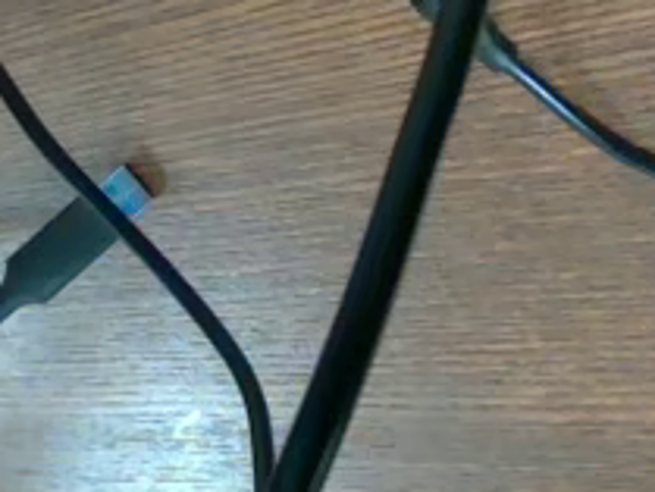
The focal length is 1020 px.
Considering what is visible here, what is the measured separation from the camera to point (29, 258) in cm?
27.3

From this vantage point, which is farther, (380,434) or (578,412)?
(380,434)

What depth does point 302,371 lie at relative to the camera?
10.07 inches

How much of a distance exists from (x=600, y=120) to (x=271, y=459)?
125 millimetres

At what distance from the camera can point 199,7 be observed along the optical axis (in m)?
0.224

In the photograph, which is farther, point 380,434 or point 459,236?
point 380,434

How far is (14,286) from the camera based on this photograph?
0.279 meters

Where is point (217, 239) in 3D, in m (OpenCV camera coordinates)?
(-0.027, -0.002, 0.249)

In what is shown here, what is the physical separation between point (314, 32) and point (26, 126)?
8.5cm

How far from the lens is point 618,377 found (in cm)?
22.4

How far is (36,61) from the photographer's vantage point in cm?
24.7

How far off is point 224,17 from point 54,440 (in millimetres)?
148

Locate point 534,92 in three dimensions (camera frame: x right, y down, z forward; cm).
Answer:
(4.0, -3.0, 20.2)

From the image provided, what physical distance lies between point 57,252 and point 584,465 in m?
0.142

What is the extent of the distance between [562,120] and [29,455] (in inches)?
7.74

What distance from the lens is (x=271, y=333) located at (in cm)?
25.5

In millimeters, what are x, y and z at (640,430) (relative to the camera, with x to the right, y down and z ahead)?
(67, 40, 228)

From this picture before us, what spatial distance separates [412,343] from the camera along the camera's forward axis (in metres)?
0.241

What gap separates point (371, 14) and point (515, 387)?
0.089 metres

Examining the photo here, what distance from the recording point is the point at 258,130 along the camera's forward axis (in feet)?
0.761
